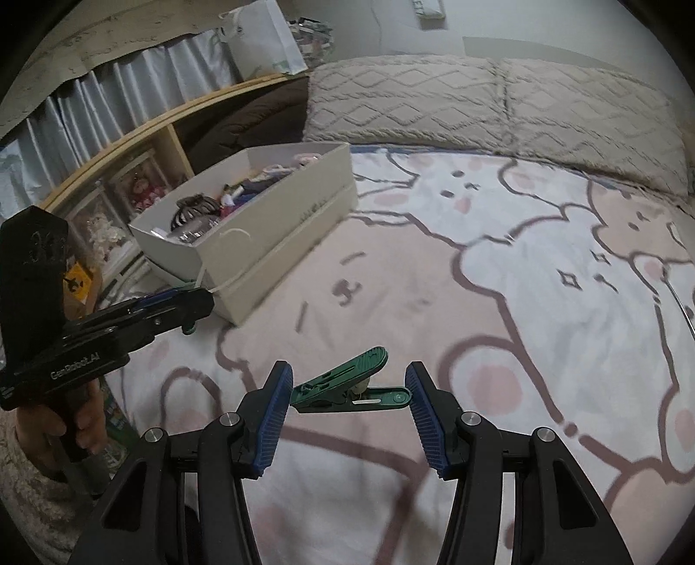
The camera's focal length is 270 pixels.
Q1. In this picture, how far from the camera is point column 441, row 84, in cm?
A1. Roughly 56.1 cm

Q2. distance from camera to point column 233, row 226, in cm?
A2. Roughly 25.0 cm

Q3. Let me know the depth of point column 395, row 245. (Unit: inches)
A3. Roughly 13.0 in

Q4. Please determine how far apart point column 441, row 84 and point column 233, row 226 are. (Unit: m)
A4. Roughly 0.741 m

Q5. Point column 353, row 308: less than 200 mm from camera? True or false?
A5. False

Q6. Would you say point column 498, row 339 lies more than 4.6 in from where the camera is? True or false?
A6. True

